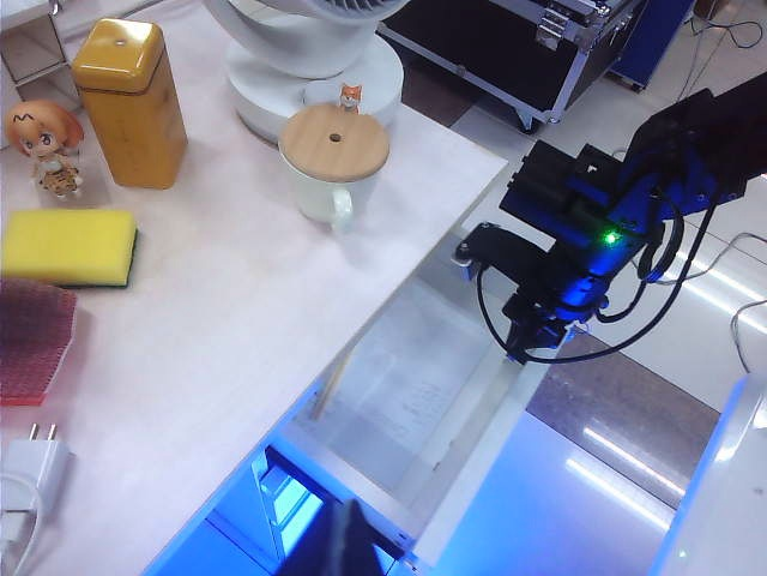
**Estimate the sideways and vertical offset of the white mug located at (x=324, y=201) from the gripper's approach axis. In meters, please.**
Left by 0.062 meters, down by 0.099 meters

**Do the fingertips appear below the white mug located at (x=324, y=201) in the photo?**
Yes

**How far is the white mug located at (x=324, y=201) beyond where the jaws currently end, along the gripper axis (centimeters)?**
43.2 centimeters

